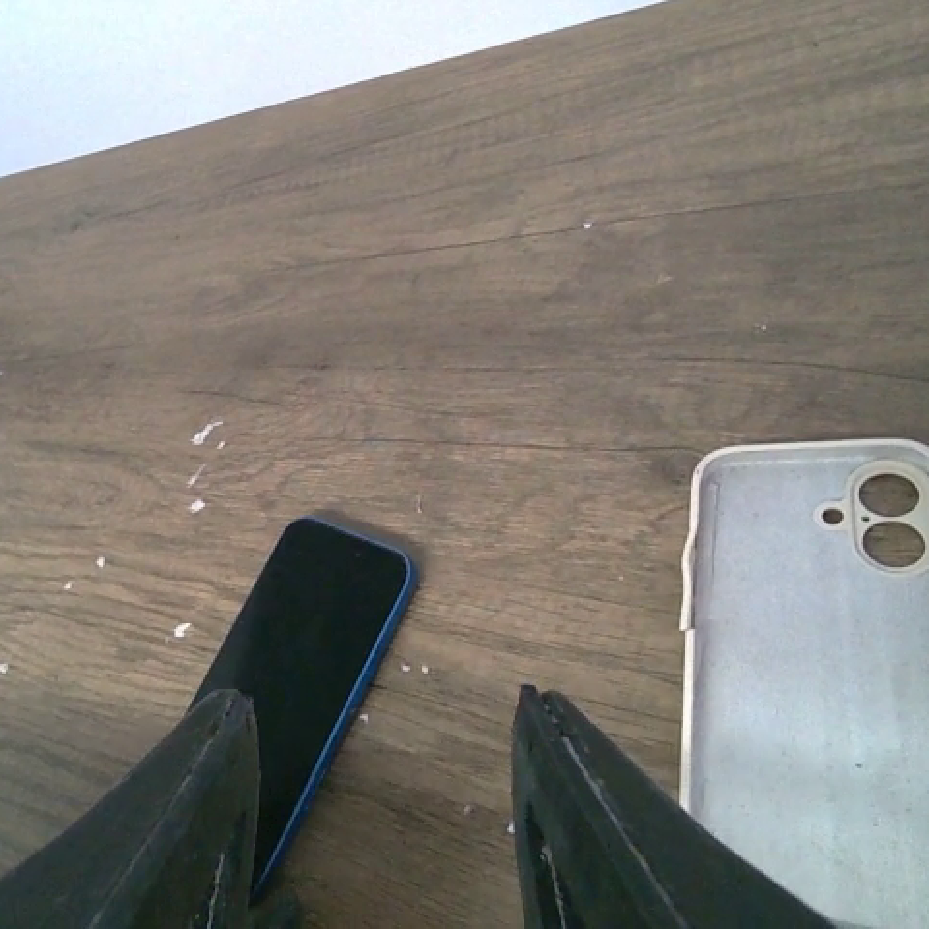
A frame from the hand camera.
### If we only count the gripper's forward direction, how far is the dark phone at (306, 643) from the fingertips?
18 cm

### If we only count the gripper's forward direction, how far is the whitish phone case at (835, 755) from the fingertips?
9 cm

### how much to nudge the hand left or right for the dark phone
left: 3 cm

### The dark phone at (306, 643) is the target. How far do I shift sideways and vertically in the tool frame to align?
left: 3 cm, down: 13 cm

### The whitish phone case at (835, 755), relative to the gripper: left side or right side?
right

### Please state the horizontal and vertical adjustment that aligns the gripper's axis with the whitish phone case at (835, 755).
right: 13 cm, down: 10 cm

